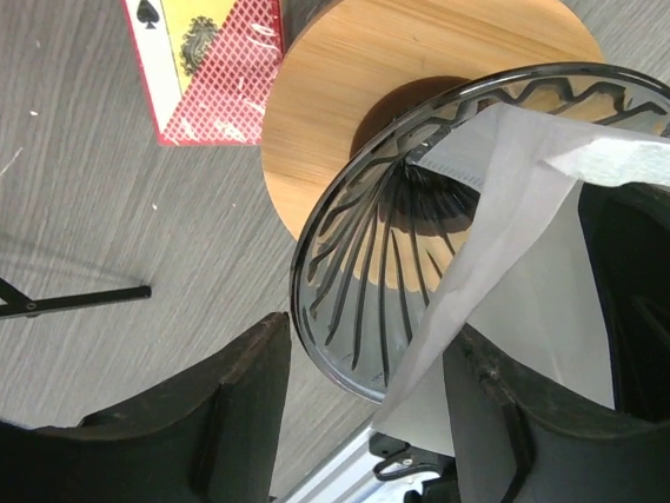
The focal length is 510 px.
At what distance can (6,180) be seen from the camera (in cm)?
29.4

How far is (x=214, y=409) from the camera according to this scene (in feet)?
0.27

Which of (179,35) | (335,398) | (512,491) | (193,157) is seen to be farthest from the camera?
(335,398)

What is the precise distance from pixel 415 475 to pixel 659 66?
0.37 m

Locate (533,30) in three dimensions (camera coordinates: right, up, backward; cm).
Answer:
(5.8, 6.5, -14.6)

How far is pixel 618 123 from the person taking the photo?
0.11 m

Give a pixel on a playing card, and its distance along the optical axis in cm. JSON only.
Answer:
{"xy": [209, 50], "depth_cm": 22.7}

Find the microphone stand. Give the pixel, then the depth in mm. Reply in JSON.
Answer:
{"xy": [17, 303], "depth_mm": 302}

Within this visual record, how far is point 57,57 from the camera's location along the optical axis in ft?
0.82

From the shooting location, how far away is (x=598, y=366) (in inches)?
4.83

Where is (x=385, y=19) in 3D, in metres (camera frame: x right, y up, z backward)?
(0.015, 0.067, -0.147)

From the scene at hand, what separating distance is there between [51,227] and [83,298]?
4.5 centimetres

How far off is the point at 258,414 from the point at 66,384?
0.36 meters

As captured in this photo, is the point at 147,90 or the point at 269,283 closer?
the point at 147,90

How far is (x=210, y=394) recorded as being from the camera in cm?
8.6

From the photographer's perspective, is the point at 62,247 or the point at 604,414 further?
the point at 62,247

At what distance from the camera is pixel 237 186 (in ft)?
0.96

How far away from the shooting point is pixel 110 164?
11.24 inches

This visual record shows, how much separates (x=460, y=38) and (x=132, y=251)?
0.24 m
